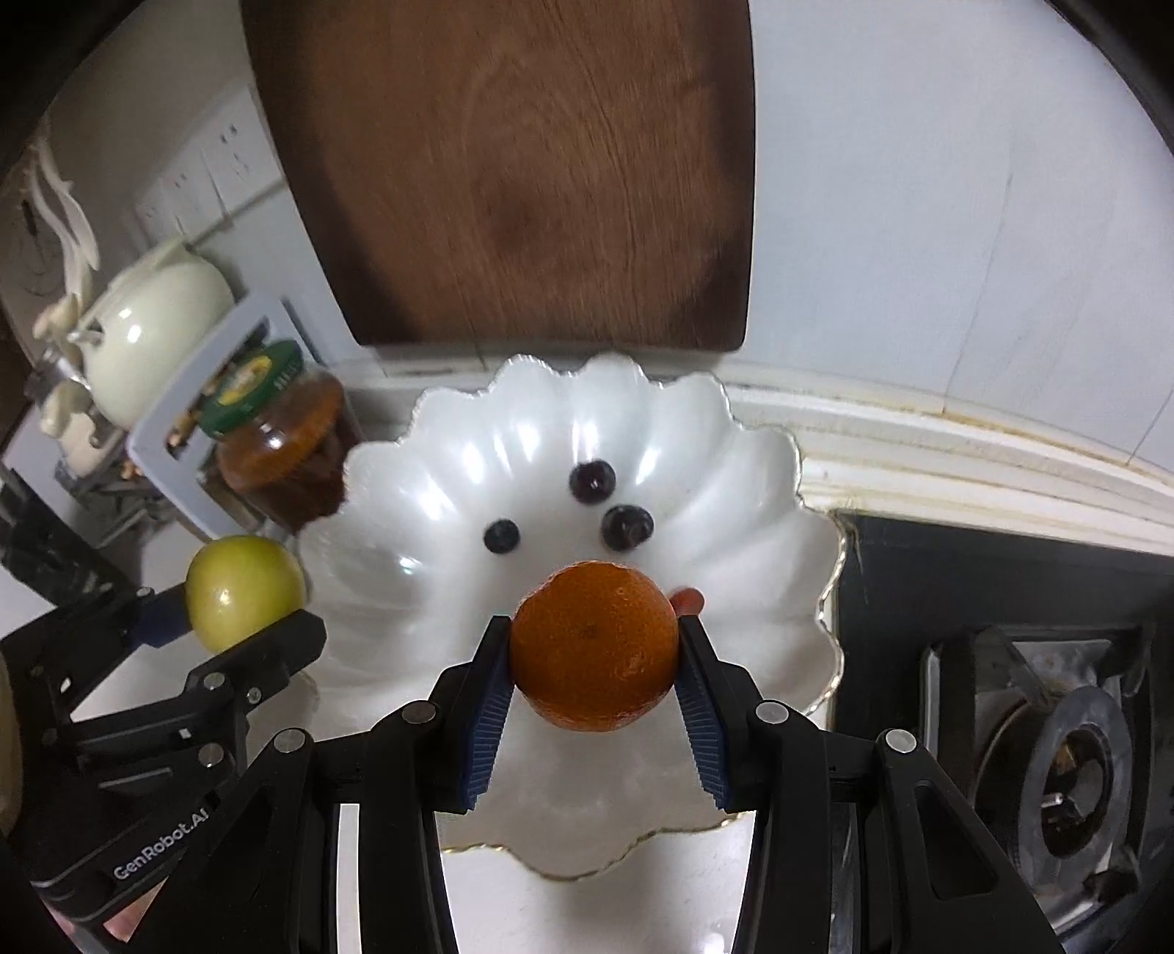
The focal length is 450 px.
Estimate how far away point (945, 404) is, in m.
0.238
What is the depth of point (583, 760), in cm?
19.7
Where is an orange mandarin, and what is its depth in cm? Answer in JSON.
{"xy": [595, 646], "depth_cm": 9.8}
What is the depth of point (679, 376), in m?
0.292
